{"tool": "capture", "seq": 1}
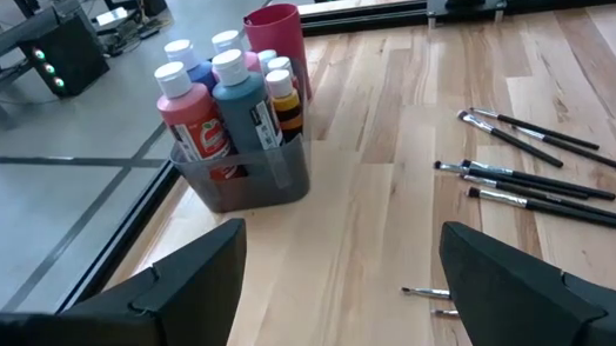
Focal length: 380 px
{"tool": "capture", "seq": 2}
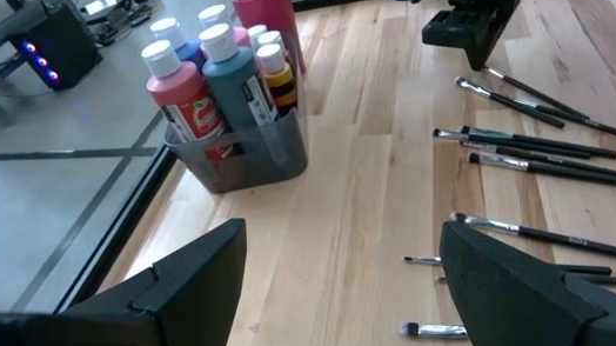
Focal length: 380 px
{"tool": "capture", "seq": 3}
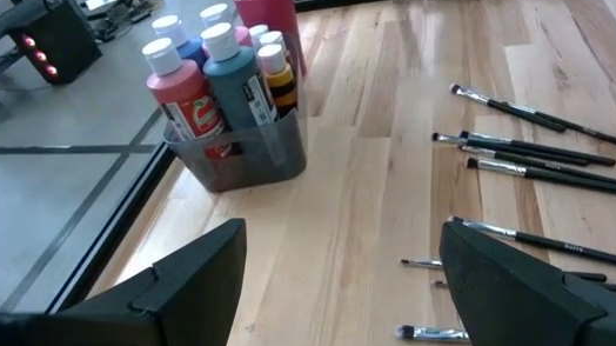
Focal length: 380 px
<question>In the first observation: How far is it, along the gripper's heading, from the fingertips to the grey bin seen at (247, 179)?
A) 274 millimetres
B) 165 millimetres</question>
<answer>A</answer>
